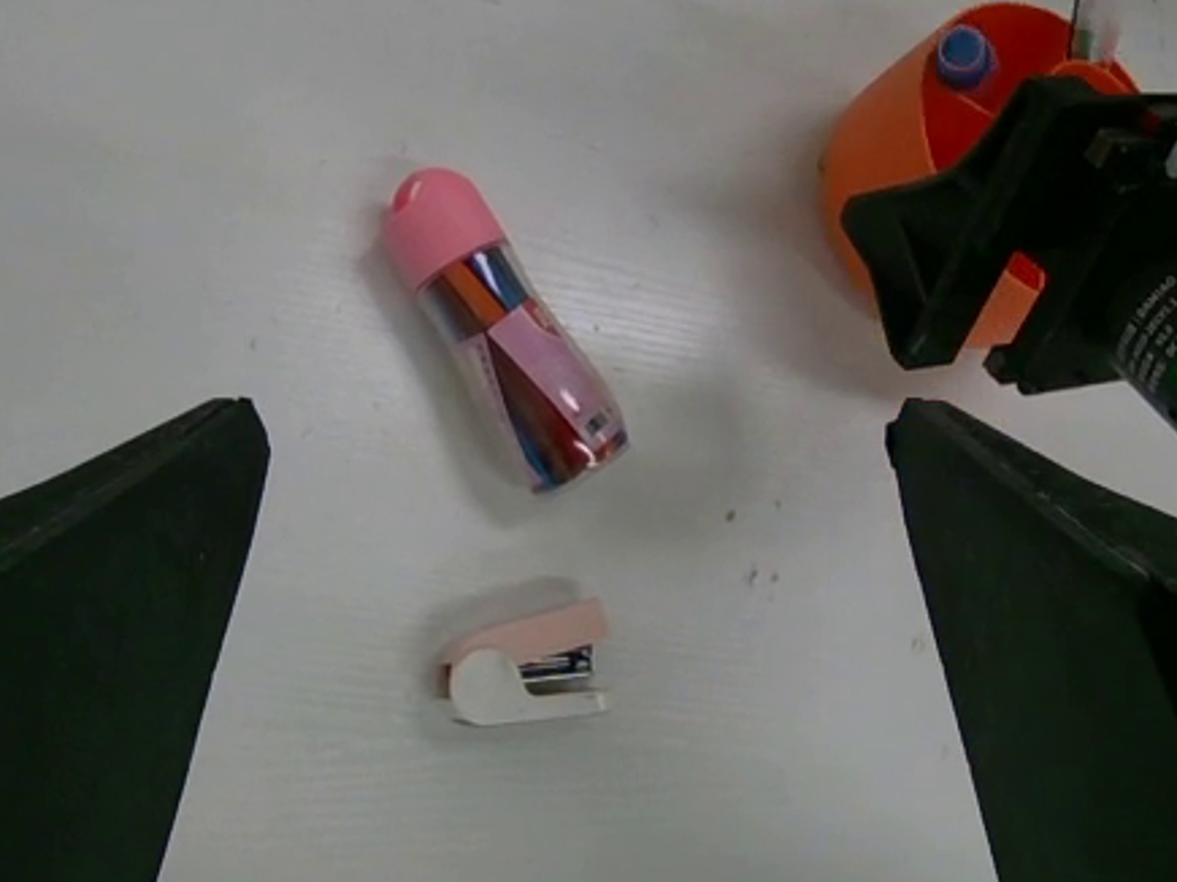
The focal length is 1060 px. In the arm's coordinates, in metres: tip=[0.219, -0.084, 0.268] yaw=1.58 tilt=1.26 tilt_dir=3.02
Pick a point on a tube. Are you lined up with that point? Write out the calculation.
Tube: at (510, 328)
Going straight down, the gripper lands at: (320, 578)
Offset right in the image: about 0.055 m
Offset up in the image: about 0.087 m
Image right, in the arm's axes = (cos(yaw), sin(yaw)) = (cos(1.58), sin(1.58)) = (-0.009, 1.000)
Image up, in the arm's axes = (-sin(yaw), cos(yaw)) = (-1.000, -0.009)
Move = offset right * image right + offset up * image up = 0.055 * (-0.009, 1.000) + 0.087 * (-1.000, -0.009) = (-0.087, 0.054) m
New position = tip + move = (0.219, -0.084) + (-0.087, 0.054) = (0.132, -0.030) m
Distance to move = sqrt((-0.087)^2 + 0.054^2) = 0.102 m
Lined up (within 0.02 m)? 0.102 >= 0.02, so no
